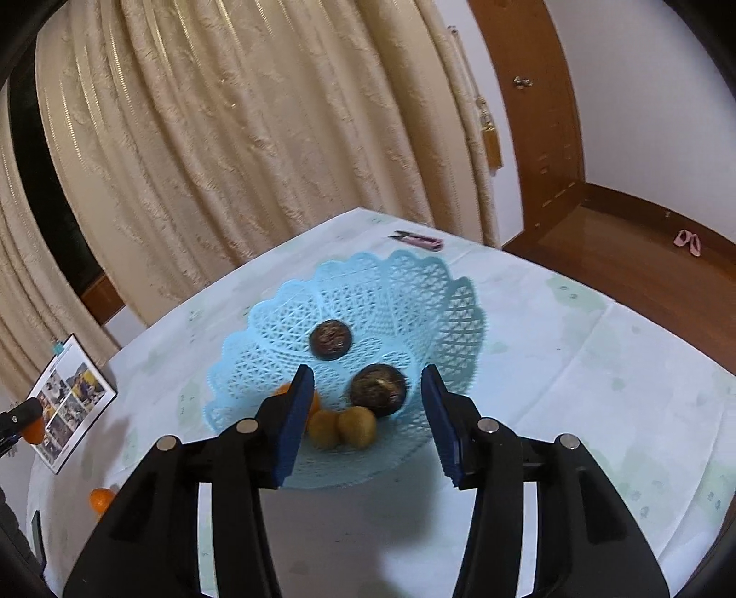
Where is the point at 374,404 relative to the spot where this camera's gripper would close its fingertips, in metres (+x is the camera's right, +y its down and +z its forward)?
(0.005, 0.031, 0.048)

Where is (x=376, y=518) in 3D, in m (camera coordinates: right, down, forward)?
(0.007, 0.129, 0.132)

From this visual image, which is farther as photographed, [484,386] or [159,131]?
[159,131]

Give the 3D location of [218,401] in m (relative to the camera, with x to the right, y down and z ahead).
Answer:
(-0.113, 0.077, 0.187)

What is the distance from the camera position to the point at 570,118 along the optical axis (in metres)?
1.233

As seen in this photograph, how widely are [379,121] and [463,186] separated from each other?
34.6 cm

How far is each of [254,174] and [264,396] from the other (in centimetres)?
60.0

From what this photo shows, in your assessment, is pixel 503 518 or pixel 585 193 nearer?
pixel 503 518

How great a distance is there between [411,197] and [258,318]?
691mm

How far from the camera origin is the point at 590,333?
170 millimetres

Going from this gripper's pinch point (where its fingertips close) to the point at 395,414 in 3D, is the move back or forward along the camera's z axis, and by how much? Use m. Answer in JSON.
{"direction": "forward", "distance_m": 0.055}

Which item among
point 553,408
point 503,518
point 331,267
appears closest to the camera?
point 503,518

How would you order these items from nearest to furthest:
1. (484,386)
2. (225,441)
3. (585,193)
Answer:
1. (225,441)
2. (484,386)
3. (585,193)

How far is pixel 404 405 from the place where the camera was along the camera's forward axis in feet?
0.622

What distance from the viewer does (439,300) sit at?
218 mm

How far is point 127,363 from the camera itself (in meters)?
0.396

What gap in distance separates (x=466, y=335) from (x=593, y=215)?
2.198m

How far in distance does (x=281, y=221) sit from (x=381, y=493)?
2.221ft

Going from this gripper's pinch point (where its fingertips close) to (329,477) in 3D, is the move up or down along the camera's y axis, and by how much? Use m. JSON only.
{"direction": "down", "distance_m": 0.053}

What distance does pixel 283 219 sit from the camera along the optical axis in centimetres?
68.5

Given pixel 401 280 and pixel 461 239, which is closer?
pixel 401 280

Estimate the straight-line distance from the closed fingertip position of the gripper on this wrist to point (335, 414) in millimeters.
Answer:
65

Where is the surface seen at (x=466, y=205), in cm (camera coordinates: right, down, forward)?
(33.7, -32.1, 86.4)

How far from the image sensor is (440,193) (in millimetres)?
839

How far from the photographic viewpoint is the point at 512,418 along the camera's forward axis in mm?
152

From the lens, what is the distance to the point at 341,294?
0.279 m

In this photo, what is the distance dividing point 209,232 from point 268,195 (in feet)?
0.634
